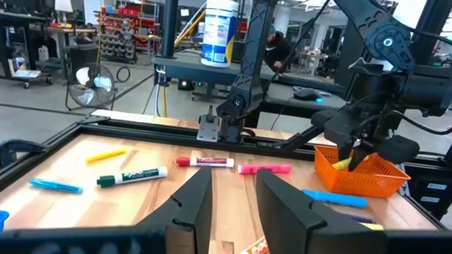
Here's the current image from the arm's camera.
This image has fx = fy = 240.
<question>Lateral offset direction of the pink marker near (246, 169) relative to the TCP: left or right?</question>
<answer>Right</answer>
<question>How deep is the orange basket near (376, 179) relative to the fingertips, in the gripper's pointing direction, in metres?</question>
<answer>Around 0.293 m</answer>
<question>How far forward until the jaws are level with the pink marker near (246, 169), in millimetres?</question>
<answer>Around 337 mm</answer>
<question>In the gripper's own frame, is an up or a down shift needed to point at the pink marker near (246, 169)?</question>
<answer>Down</answer>
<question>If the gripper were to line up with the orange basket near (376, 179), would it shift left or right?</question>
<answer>Right</answer>
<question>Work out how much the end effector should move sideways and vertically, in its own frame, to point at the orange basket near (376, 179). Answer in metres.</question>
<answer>Right 0.286 m and down 0.170 m</answer>
